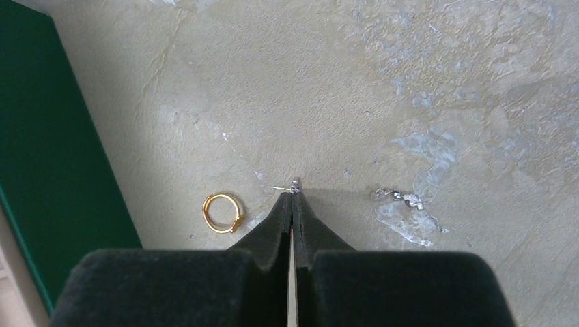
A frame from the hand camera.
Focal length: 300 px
Question: What depth does the camera see pixel (560, 23) at?
Answer: 133mm

Question: Let me know the depth of pixel (366, 158).
Answer: 150mm

Question: What's the depth of pixel (35, 58) in this frame?
Answer: 142mm

Question: Depth estimate for pixel (242, 198), please.
Answer: 160mm

Question: what is distance between pixel (35, 58) and pixel (494, 233)
Answer: 241mm

Question: Pixel (117, 183) from pixel (155, 74), distance?
Answer: 65mm

Question: From this vantage point, how far off is pixel (494, 233)?
Answer: 147mm

